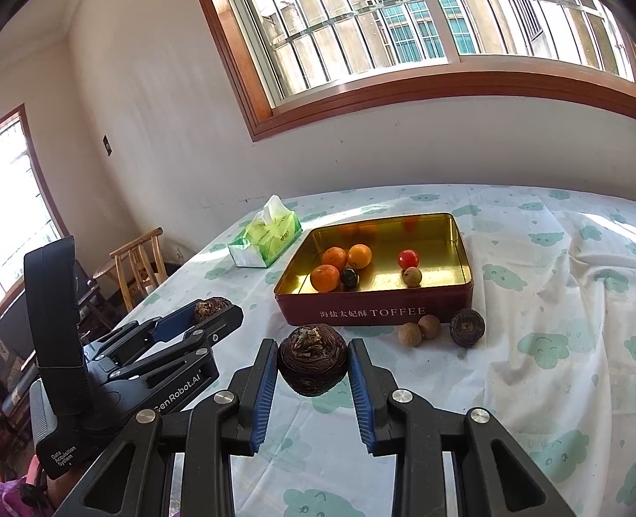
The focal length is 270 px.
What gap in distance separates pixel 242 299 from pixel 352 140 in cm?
60.9

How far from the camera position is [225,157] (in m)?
1.104

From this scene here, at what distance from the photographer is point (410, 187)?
627 millimetres

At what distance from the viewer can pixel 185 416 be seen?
0.214 feet

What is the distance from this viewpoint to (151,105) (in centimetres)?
114.2

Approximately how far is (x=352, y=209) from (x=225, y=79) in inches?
31.28

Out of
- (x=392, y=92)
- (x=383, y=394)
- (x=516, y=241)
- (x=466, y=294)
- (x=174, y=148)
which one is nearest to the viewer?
(x=383, y=394)

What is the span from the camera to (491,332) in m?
0.227

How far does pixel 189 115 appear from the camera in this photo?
105.4cm

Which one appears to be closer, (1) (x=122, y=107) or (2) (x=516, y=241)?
(2) (x=516, y=241)

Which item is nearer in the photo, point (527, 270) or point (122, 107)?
point (527, 270)

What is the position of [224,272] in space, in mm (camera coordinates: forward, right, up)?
(531, -194, -28)

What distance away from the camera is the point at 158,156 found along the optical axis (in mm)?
1387

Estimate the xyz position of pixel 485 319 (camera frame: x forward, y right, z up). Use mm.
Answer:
(245, 185, -63)

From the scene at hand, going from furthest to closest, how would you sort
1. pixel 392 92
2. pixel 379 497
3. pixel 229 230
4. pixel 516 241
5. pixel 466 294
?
1. pixel 229 230
2. pixel 392 92
3. pixel 516 241
4. pixel 466 294
5. pixel 379 497

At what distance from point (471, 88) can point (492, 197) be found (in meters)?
0.305

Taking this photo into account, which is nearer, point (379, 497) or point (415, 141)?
point (379, 497)

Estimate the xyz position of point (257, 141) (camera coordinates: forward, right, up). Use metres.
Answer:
(0.950, -0.234, 0.462)

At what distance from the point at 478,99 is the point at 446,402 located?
27.45 inches

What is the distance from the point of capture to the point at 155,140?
1.312 metres

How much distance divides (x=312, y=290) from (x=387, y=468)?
271mm

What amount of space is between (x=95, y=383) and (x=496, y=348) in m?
0.322

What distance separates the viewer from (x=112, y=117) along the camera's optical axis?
1439mm
